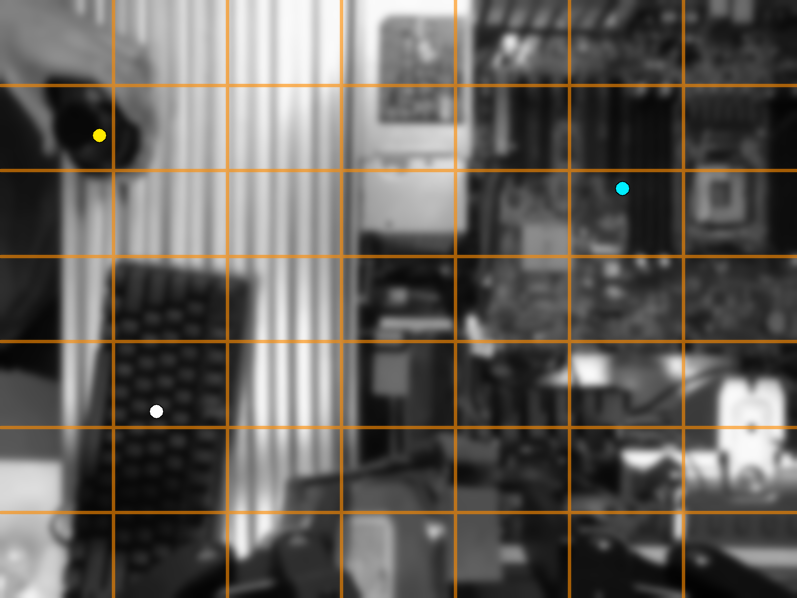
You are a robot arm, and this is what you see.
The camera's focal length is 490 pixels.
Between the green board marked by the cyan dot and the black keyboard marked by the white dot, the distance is 17.6 inches.
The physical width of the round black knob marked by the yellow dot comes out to 2.4 inches.
